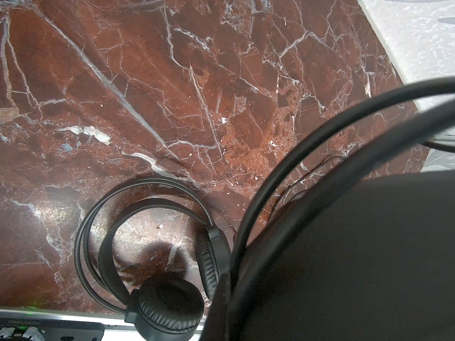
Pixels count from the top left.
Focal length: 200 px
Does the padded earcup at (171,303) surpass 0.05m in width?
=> Yep
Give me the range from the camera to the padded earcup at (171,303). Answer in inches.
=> 11.3in
